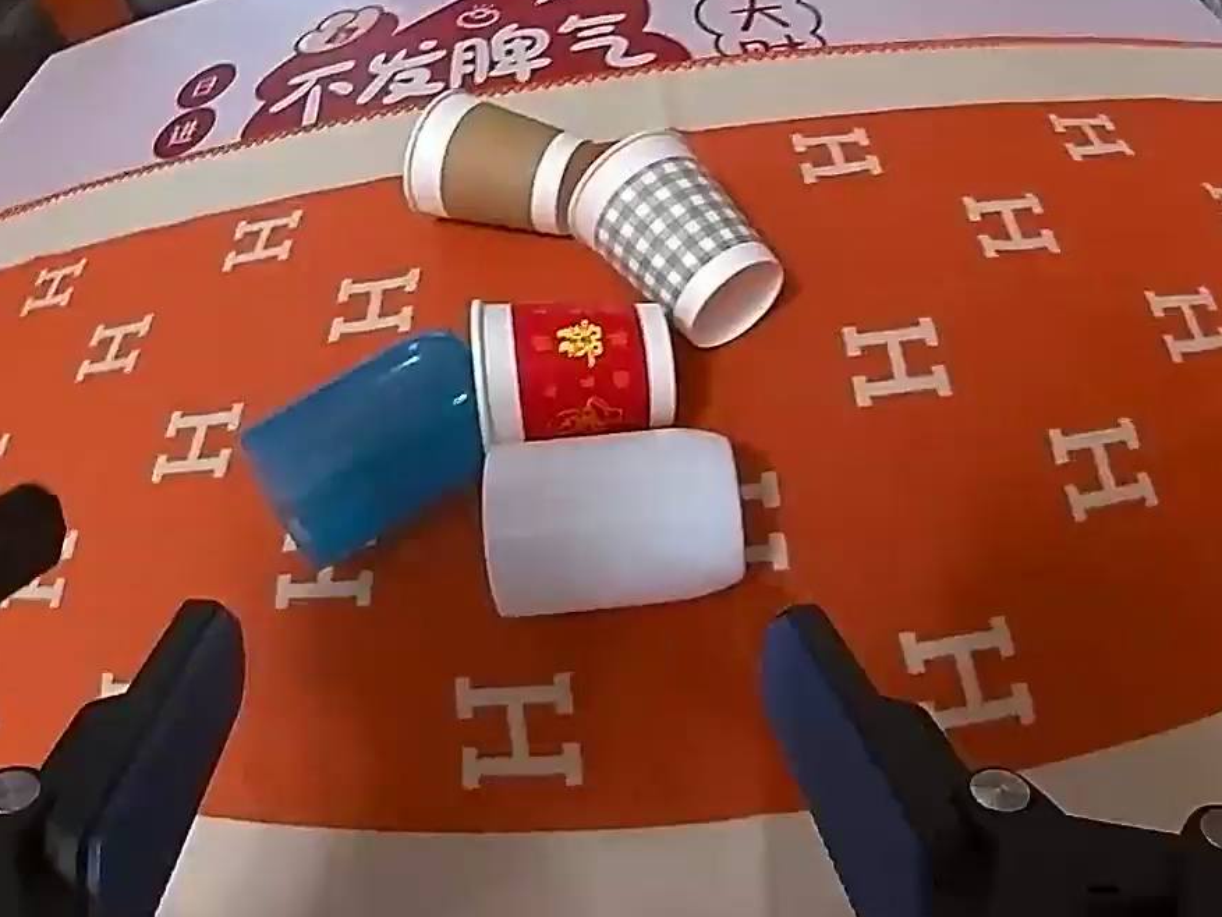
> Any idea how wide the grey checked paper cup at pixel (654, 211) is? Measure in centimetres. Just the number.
5.9
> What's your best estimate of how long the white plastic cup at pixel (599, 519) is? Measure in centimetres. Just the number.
9.2
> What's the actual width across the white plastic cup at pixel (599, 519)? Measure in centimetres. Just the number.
6.3
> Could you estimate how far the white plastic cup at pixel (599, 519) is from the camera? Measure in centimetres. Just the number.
30.0
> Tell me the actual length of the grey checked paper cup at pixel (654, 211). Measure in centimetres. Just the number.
10.5
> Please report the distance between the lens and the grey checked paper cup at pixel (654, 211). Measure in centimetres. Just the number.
37.1
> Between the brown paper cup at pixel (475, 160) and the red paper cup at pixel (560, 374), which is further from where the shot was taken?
brown paper cup
